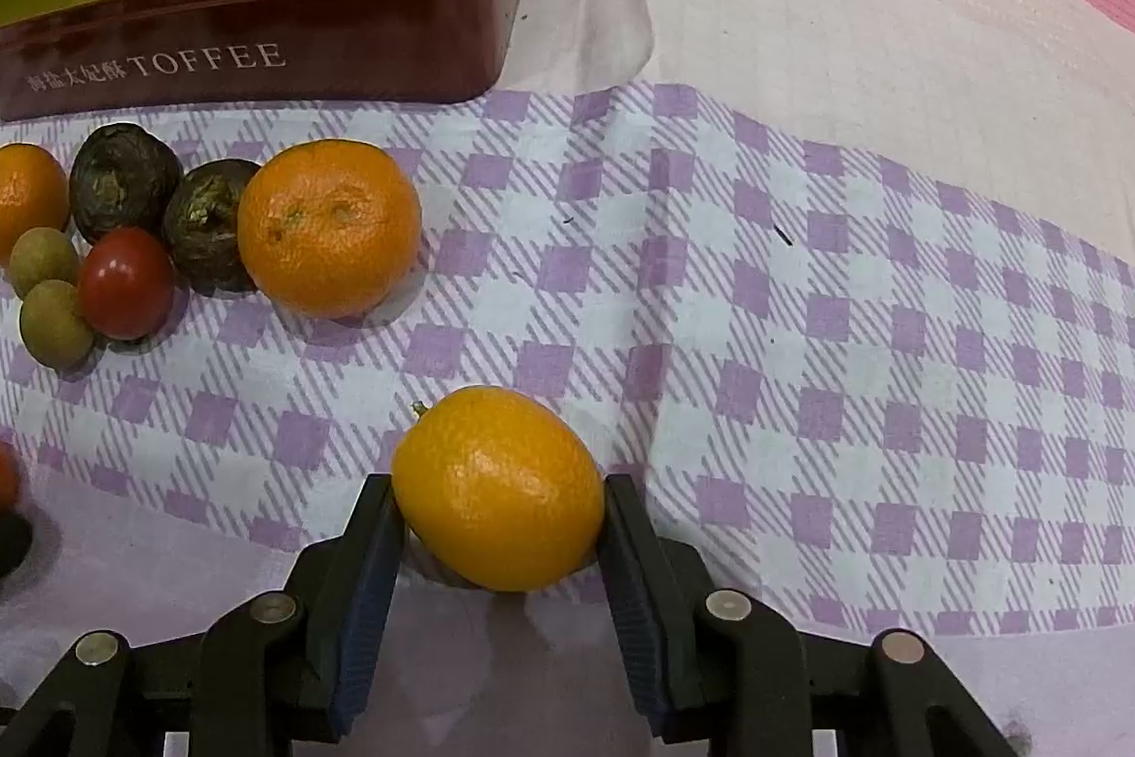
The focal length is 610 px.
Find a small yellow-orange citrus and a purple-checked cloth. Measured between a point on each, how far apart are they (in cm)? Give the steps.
Small yellow-orange citrus: pixel (501, 485), depth ≈ 9.9 cm
Purple-checked cloth: pixel (846, 308), depth ≈ 14.8 cm
Difference in the image plane ≈ 9.8 cm
Depth difference = 14.8 − 9.9 = 4.9 cm
Straight-line distance = √(difference in the image plane² + depth difference²) = √(9.8² + 4.9²) = 11.0 cm
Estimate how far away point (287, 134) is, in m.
0.174
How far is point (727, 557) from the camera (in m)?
0.115
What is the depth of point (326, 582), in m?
0.080
